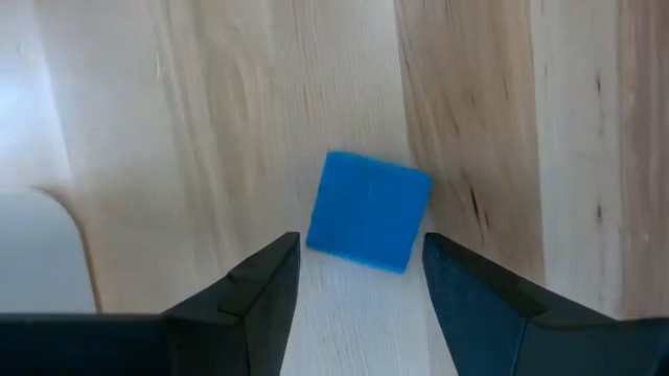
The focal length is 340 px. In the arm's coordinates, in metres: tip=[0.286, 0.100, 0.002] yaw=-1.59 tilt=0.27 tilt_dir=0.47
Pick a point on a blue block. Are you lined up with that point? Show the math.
Blue block: pixel (372, 191)
Where the gripper would land: (368, 249)
Error right in the image ~ 0.001 m
Error up in the image ~ 0.019 m
Image right, in the arm's axes = (cos(yaw), sin(yaw)) = (cos(-1.59), sin(-1.59)) = (-0.019, -1.000)
Image up, in the arm's axes = (-sin(yaw), cos(yaw)) = (1.000, -0.019)
Move = error right * image right + error up * image up = 0.001 * (-0.019, -1.000) + 0.019 * (1.000, -0.019) = (0.019, -0.001) m
Goal = tip + move = (0.286, 0.100) + (0.019, -0.001) = (0.305, 0.099) m
Length of the move = sqrt(0.019**2 + (-0.001)**2) = 0.019 m
Lined up (within 0.02 m)? 0.019 < 0.02, so yes
